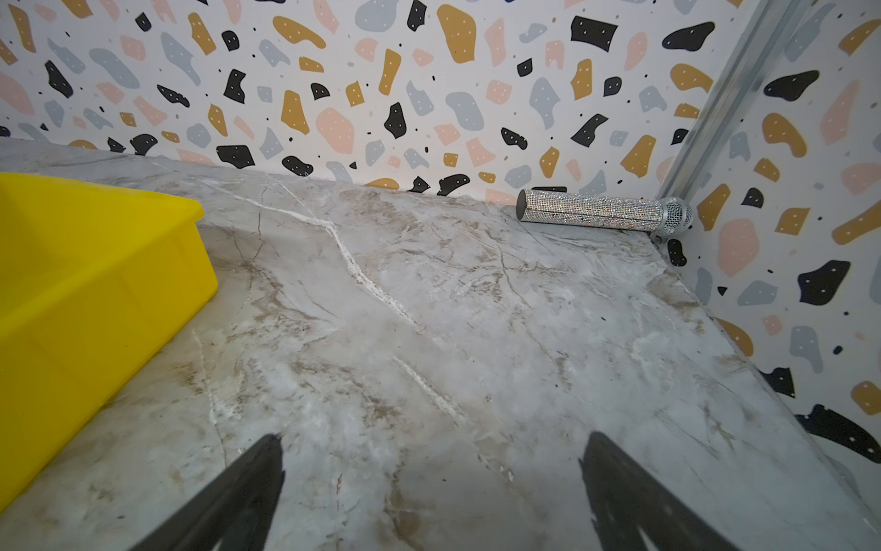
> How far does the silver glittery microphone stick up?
3.5 centimeters
